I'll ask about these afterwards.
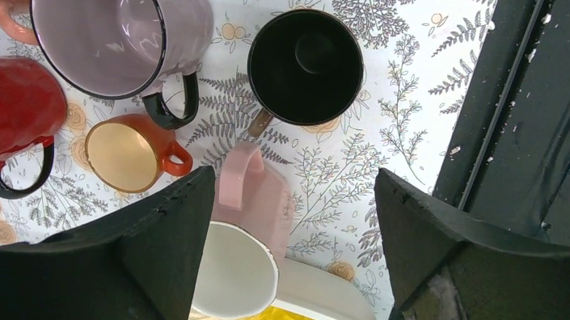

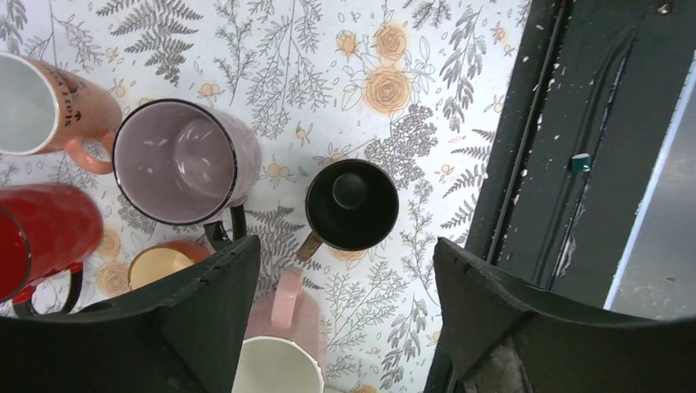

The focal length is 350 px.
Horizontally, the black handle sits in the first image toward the left.
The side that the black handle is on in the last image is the left.
